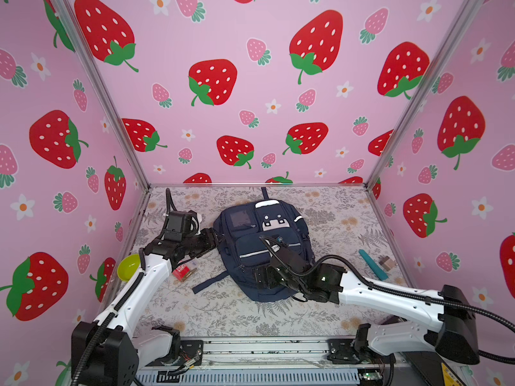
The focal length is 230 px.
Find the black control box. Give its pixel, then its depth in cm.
(425, 365), 69.9 cm
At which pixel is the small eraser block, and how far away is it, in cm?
(388, 263), 93.4 cm
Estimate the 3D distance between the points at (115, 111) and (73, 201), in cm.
41.6
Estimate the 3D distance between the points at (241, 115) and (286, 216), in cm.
46.9
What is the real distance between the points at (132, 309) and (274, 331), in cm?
52.4
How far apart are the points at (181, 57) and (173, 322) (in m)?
0.932
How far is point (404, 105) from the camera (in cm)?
95.9
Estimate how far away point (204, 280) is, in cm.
91.2
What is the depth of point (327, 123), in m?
1.023
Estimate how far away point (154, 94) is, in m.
0.921
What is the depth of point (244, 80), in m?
0.888
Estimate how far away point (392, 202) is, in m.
1.096
